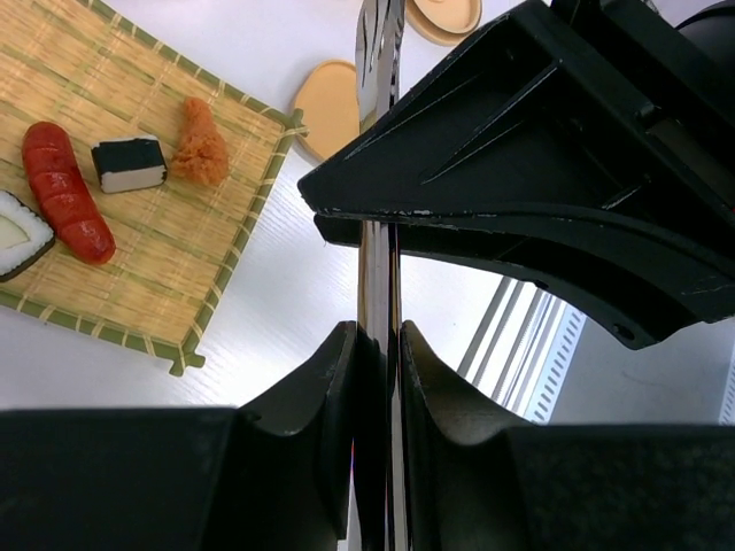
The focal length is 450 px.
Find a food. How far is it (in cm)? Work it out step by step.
Location: (70, 211)
Endpoints: (33, 125), (94, 263)
Size in the image = sqrt((94 - 33)^2 + (263 - 125)^2) = 151 px
Actual size ≈ 9.1 cm
Depth = focal length * actual size / size in the image = 450 * 9.1 / 151 = 27.1 cm
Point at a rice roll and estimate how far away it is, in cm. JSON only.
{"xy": [129, 163], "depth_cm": 27.8}
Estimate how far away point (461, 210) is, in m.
0.125
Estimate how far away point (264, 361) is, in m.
0.350
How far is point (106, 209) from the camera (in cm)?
30.4
